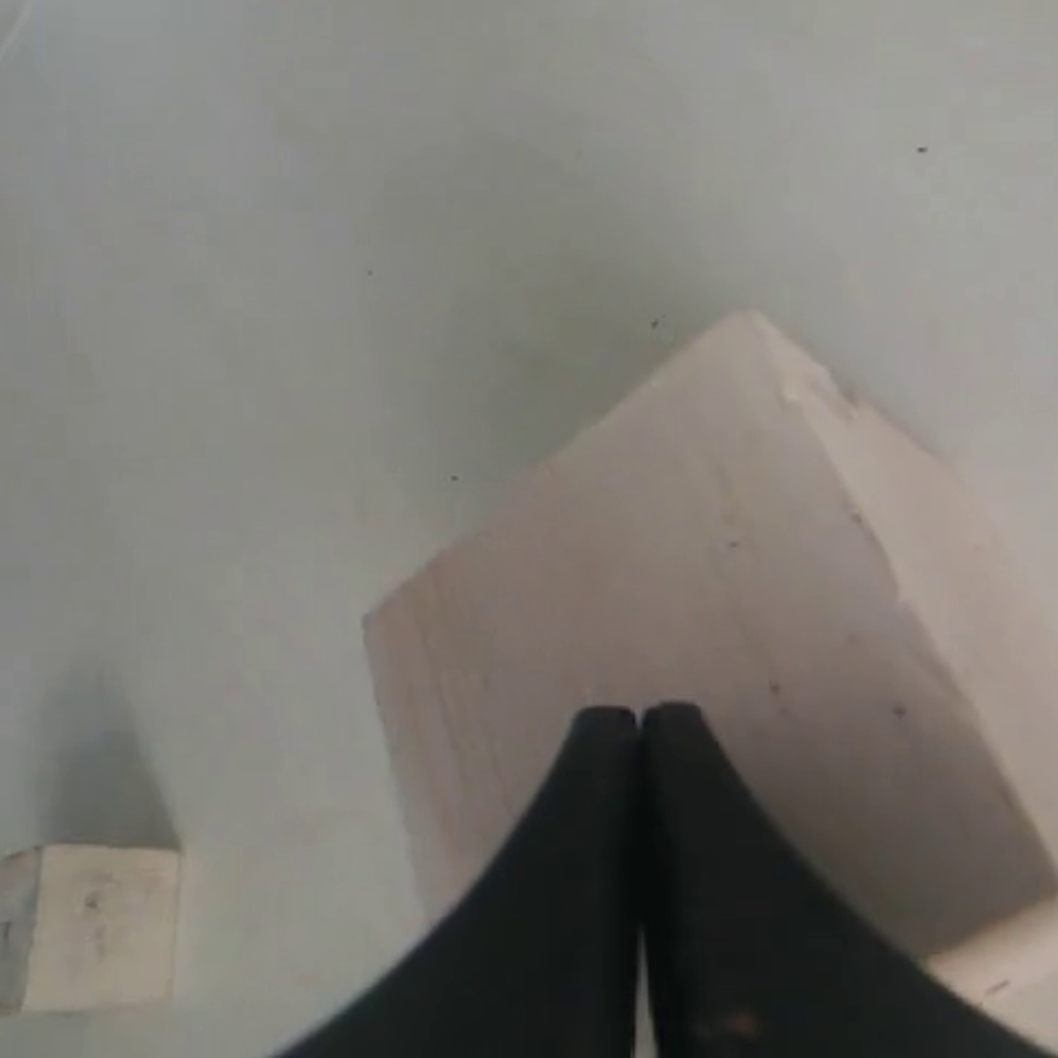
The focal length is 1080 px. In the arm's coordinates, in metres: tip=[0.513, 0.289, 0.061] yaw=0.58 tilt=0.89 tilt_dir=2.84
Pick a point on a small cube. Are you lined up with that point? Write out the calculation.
Small cube: pixel (69, 929)
Spot straight below the gripper: (948, 803)
Gap right in the image ≈ -0.226 m
Gap up in the image ≈ -0.033 m
Image right, in the arm's axes = (cos(yaw), sin(yaw)) = (cos(0.58), sin(0.58)) = (0.836, 0.548)
Image up, in the arm's axes = (-sin(yaw), cos(yaw)) = (-0.548, 0.836)
Move = gap right × image right + gap up × image up = -0.226 × (0.836, 0.548) + (-0.033) × (-0.548, 0.836) = (-0.171, -0.151) m
Goal = tip + move = (0.513, 0.289) + (-0.171, -0.151) = (0.342, 0.138) m
Length of the move = √((-0.171)² + (-0.151)²) = 0.228 m
Lined up (within 0.02 m)? 0.228 ≥ 0.02, so no
